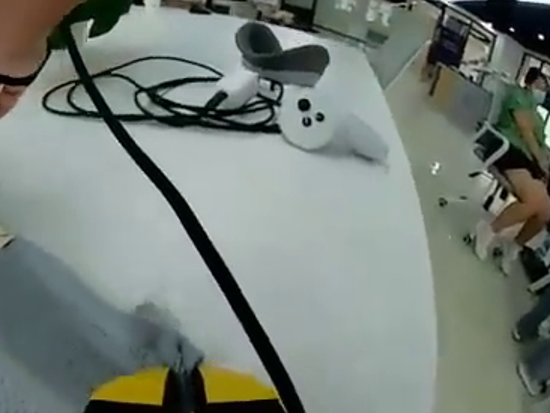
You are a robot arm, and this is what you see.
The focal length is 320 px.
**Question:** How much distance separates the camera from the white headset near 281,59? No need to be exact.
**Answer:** 45 centimetres

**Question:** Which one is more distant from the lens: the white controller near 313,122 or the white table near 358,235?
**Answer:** The white controller

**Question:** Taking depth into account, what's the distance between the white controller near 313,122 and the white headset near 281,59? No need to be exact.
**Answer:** 17 centimetres

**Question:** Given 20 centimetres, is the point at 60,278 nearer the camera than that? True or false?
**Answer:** True

